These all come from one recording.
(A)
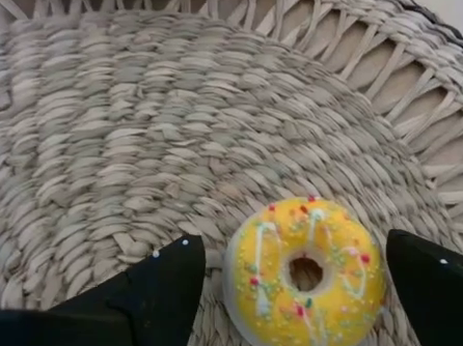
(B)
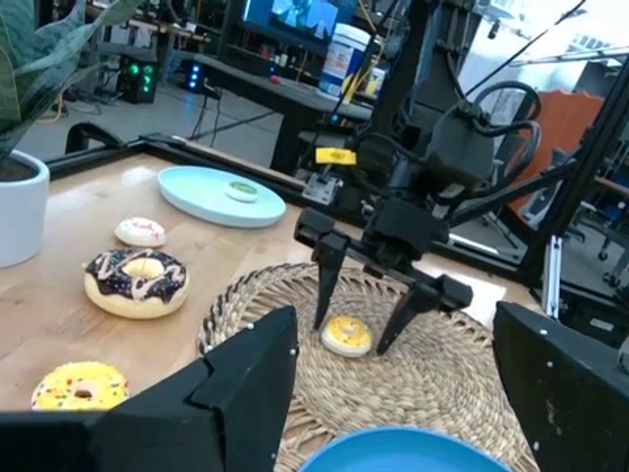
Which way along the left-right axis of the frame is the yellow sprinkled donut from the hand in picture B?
Left.

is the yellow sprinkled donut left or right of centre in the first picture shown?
Right.

